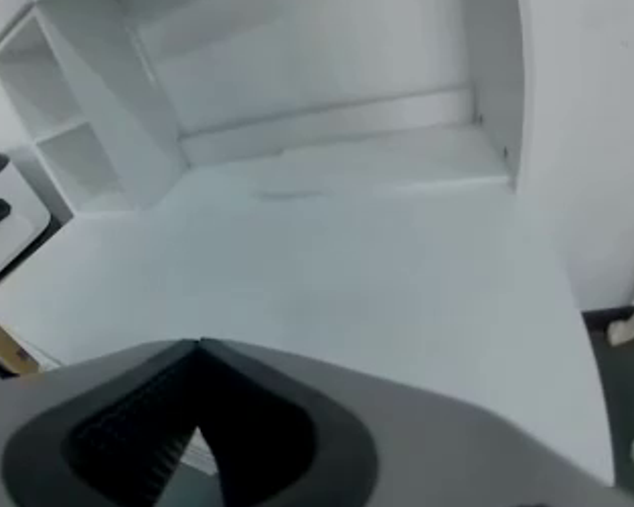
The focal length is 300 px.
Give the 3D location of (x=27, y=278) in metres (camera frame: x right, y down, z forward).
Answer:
(-0.621, 0.091, 0.480)

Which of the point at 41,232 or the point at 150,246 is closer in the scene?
the point at 150,246

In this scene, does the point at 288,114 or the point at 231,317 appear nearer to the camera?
the point at 231,317

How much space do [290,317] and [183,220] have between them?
1.056 feet

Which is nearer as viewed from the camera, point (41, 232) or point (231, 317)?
point (231, 317)

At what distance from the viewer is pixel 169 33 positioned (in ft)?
1.67

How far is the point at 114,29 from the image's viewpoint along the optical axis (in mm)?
444

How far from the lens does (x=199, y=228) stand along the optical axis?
521 millimetres

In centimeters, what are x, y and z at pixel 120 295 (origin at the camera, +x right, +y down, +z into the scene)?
(-30.2, 7.9, 42.0)

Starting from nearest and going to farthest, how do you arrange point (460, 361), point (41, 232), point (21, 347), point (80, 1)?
point (460, 361) < point (80, 1) < point (21, 347) < point (41, 232)

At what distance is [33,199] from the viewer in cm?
80.8

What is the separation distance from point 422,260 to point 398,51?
39.2cm

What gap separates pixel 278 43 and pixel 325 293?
48.3 centimetres

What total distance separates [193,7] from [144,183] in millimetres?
413

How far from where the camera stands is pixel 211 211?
21.67 inches

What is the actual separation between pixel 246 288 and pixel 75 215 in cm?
62.7

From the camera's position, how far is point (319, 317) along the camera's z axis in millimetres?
358

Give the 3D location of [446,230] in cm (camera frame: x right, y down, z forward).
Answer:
(16.9, -2.6, 41.5)

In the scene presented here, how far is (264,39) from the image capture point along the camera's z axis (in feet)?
1.70

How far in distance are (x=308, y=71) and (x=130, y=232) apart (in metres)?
0.50

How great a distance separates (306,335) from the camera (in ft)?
1.12

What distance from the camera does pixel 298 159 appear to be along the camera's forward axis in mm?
614

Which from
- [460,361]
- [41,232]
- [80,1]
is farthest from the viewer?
[41,232]
